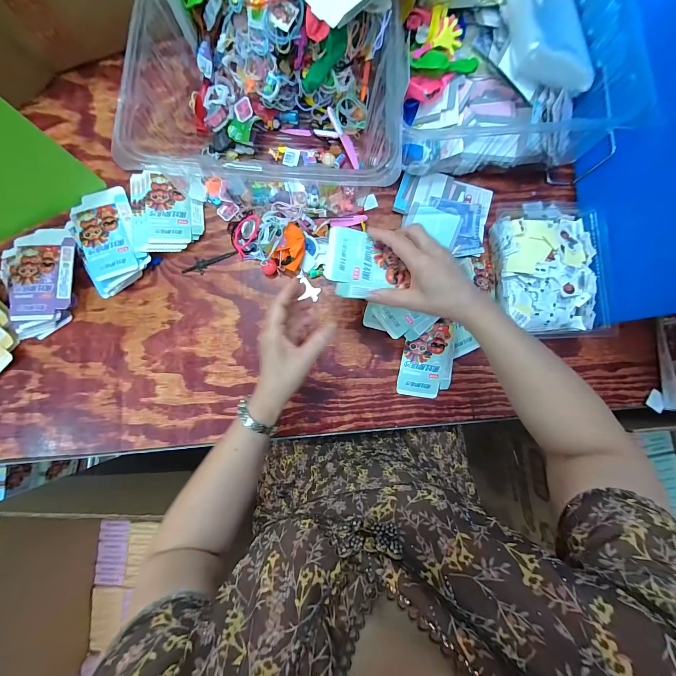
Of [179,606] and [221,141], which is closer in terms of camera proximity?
[179,606]

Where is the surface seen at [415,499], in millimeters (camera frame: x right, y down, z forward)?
(70, 145, 279)

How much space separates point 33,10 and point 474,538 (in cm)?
84.0

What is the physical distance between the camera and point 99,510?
715mm

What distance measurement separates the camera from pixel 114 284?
0.487 meters

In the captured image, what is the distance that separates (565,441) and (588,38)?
24.58 inches

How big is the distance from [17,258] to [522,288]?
79.1cm

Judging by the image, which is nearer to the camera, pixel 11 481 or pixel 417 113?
pixel 417 113

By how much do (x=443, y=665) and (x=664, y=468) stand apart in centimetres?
96.5

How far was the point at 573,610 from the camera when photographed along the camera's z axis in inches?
7.15

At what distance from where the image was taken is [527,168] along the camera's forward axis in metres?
0.537

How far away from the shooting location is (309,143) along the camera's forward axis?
0.538 metres

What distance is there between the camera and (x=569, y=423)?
31.3 centimetres

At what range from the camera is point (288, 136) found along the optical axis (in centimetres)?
54.3

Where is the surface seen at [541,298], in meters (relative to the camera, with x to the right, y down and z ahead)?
(0.320, -0.062, 0.490)

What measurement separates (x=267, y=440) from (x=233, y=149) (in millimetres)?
469

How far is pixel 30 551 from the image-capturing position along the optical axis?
20.65 inches

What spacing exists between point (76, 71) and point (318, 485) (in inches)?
31.73

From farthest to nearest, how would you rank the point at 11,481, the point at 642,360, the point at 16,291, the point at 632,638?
the point at 11,481, the point at 642,360, the point at 16,291, the point at 632,638

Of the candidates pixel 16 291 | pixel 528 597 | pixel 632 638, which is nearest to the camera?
pixel 632 638

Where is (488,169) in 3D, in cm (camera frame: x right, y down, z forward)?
(25.8, -28.9, 53.5)

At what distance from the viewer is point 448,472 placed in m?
0.506

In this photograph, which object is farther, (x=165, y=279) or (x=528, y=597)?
(x=165, y=279)
